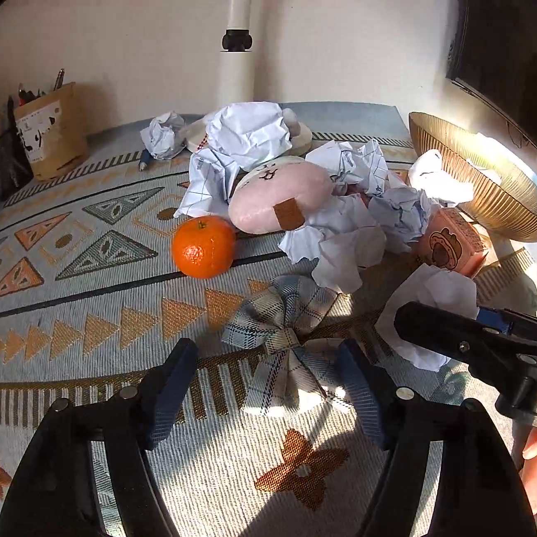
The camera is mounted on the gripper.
Operator: Give the true size of the pink plush along its longest axis.
Options: 0.5 inches | 2.1 inches | 1.0 inches
Robot: 2.1 inches
Operator: How far does the camera sit from the pink plush?
Options: 1.8 inches | 2.8 inches | 4.4 inches
Robot: 4.4 inches
Operator: Roughly how far is the pink plush at (280, 196) from the orange at (205, 241) in the actual scene?
Options: 1.9 inches | 1.2 inches
Robot: 1.9 inches
Operator: What's the grasp width for the orange?
Options: 1.4 inches | 0.9 inches | 0.3 inches | 0.5 inches
Robot: 1.4 inches
Operator: In this picture, how far from the camera is the orange?
Options: 5.3 inches | 3.6 inches | 1.7 inches | 2.5 inches
Robot: 5.3 inches
